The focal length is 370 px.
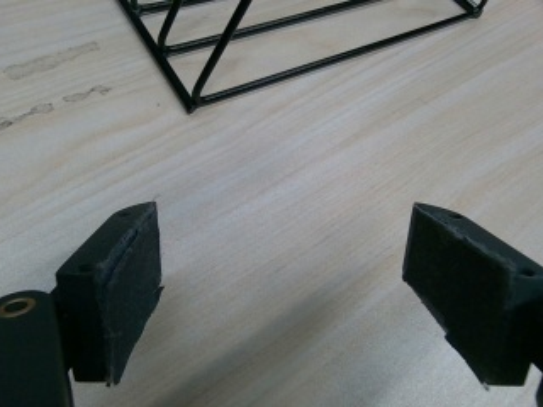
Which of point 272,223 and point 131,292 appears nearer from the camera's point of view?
point 131,292

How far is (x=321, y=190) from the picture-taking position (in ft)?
0.49

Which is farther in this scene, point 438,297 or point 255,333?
point 255,333

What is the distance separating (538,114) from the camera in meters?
0.20

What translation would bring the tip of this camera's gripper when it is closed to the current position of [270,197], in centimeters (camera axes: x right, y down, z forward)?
(-0.4, -1.0, 2.8)

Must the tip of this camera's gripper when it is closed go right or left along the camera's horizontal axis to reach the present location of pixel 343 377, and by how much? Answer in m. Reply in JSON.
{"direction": "right", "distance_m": 0.019}

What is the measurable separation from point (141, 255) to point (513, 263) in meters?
0.07

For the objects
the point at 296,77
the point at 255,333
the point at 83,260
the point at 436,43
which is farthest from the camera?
the point at 436,43

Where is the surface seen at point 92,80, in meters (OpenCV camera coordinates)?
(-0.076, -0.052, 0.151)

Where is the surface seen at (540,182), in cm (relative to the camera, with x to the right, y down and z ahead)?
(12.3, -1.0, 17.4)

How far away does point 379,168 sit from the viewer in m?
0.16

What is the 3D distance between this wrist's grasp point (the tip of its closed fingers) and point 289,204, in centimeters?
2.9

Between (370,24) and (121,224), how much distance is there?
0.611 feet

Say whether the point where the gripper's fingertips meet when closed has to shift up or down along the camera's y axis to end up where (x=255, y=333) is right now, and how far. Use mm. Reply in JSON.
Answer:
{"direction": "down", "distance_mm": 34}

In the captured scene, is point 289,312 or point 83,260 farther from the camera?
point 289,312

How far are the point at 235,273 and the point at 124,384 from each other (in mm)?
46

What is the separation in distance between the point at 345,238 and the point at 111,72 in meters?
0.12

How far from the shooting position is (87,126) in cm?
14.0

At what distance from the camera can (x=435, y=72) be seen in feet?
0.65

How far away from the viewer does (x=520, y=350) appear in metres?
0.07

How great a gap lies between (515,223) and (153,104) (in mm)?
160

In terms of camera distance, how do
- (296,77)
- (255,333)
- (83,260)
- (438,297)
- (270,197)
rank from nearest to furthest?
(83,260) → (438,297) → (255,333) → (270,197) → (296,77)

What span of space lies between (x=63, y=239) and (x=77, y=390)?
0.167ft

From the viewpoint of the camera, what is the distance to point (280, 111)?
163mm

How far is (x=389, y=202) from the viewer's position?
0.498 feet

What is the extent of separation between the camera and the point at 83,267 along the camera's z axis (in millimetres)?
64

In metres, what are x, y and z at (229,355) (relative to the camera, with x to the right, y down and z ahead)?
(-0.013, 0.047, 0.113)
